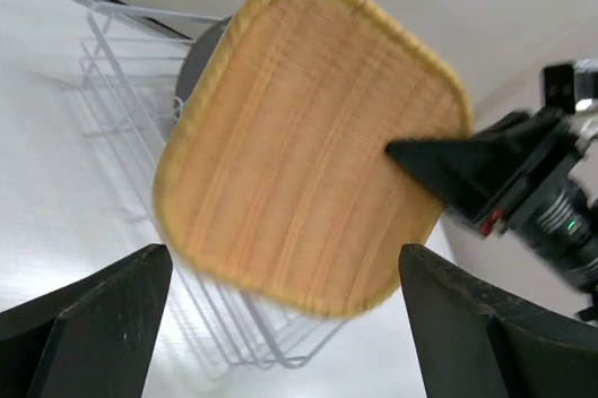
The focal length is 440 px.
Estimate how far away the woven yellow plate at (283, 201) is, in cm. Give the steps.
Physical size: about 19.7 cm
Edges: (248, 291), (386, 14)
Size in the image = sqrt((386 - 248)^2 + (291 - 14)^2) = 309 px
Distance from the camera = focal length * physical size / size in the image = 440 * 19.7 / 309 = 28.1 cm
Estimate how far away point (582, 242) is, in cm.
31.8
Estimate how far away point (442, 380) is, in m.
0.11
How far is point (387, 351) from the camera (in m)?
0.65
